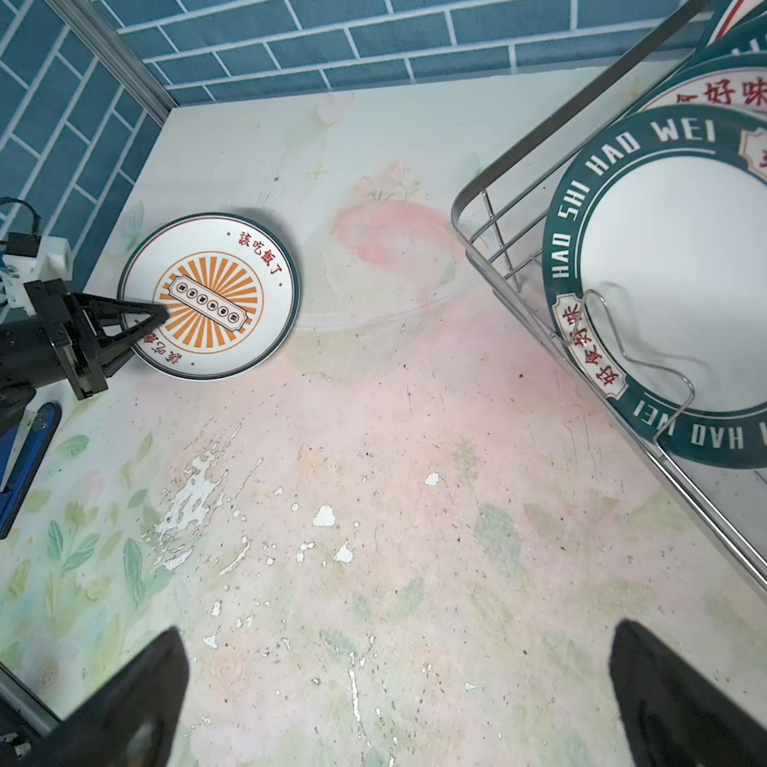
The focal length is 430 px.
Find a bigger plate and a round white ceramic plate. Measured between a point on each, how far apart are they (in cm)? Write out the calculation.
Bigger plate: pixel (748, 289), depth ≈ 20.7 cm
Round white ceramic plate: pixel (211, 264), depth ≈ 48.9 cm
Difference across the image ≈ 38.7 cm
Depth difference = 48.9 − 20.7 = 28.2 cm
Straight-line distance = √(difference across the image² + depth difference²) = √(38.7² + 28.2²) = 47.9 cm
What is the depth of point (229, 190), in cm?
56.2
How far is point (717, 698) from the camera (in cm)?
7.1
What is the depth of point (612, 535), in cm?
29.9
